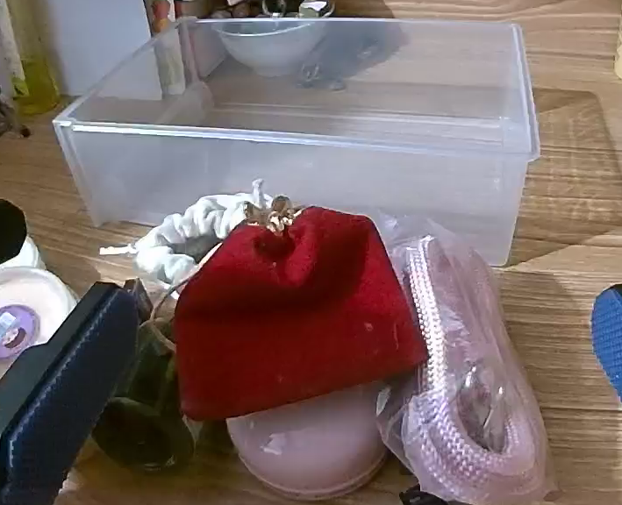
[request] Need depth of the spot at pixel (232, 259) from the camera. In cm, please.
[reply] ~17.7 centimetres
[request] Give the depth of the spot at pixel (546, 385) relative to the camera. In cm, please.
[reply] ~21.4 centimetres
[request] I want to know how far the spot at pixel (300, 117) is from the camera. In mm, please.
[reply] ~401 millimetres
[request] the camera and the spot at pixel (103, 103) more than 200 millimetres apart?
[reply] yes
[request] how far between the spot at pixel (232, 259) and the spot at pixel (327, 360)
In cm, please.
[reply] ~4.5 centimetres
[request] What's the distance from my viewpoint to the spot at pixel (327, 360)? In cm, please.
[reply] ~16.8 centimetres
